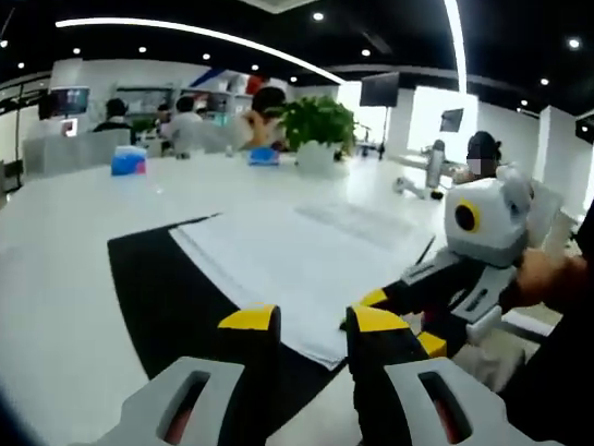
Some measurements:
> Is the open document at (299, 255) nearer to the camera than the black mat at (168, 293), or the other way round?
black mat
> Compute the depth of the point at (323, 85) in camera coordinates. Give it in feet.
18.2
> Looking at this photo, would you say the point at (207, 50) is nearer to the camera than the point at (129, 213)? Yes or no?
No
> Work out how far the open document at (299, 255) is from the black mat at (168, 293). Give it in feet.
0.5
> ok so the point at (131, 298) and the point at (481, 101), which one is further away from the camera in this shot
point at (481, 101)
